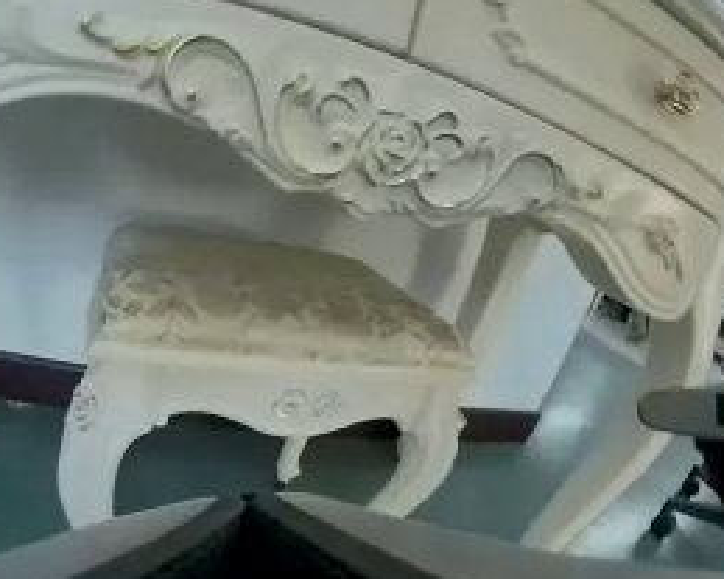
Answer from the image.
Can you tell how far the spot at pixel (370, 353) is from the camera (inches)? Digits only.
13.8
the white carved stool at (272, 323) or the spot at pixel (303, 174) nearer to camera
spot at pixel (303, 174)
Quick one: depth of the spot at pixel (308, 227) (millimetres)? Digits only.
681
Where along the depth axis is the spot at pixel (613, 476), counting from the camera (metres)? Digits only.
0.491
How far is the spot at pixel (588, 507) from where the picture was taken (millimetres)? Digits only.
507
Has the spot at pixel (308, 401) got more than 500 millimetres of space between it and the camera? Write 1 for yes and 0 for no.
0
